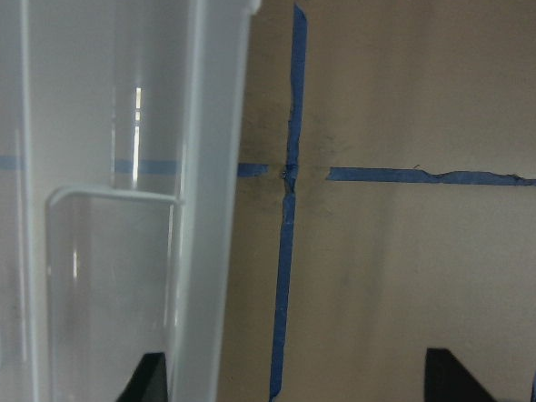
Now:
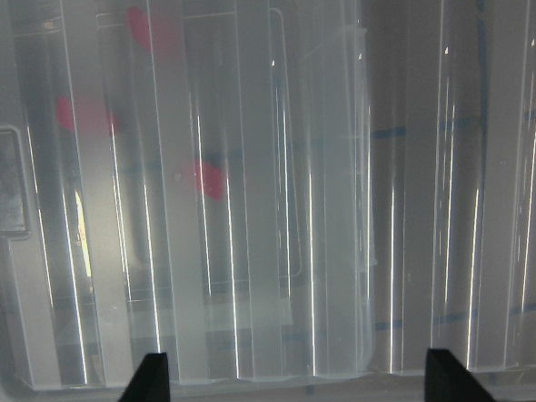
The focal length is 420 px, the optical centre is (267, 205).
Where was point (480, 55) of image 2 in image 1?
[293, 68]
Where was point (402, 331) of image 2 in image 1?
out of view
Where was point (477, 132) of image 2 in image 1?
[277, 188]
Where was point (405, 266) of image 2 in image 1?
hidden
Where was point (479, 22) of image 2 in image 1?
[297, 13]
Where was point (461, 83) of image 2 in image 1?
[260, 108]
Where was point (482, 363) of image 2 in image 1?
out of view
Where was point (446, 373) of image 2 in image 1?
on the gripper
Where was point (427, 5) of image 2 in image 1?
out of view
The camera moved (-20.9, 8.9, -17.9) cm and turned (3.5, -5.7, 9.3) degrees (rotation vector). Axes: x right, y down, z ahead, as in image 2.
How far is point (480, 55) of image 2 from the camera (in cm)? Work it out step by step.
In image 1: (293, 68)
Lens distortion: small
With the camera's turn undone = (293, 68) rotated by (-3.5, 5.7, -9.3) degrees = (314, 89)
Disparity in x = 314 − 480 = -166 px
Pixels from centre = 314 − 267 = 47 px
Depth = (focal length × move right − pixels from centre × move ahead) ÷ disparity = (420 × (-20.9) − 47 × (-17.9)) ÷ (-166) = (-8778 − (-841.3)) ÷ (-166) = -7936.7 ÷ (-166) = 47.8 cm
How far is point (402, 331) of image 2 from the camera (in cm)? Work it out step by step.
In image 1: out of view, so can't triangulate
Estimated depth ≈ 53.6 cm
